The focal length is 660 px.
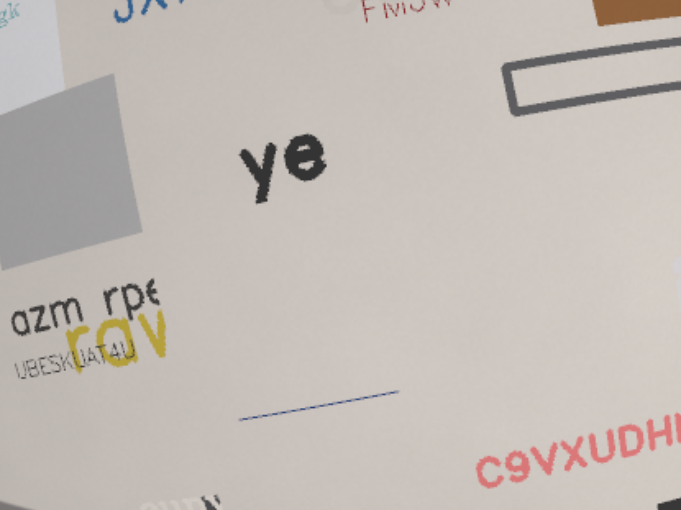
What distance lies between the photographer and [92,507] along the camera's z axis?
11.0 centimetres

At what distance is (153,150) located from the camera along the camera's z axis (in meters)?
0.101

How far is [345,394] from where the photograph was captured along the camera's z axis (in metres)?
0.101

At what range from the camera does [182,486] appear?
107 mm

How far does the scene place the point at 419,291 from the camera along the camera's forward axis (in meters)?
0.097

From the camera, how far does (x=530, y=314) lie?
95mm

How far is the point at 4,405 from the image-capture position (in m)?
0.111
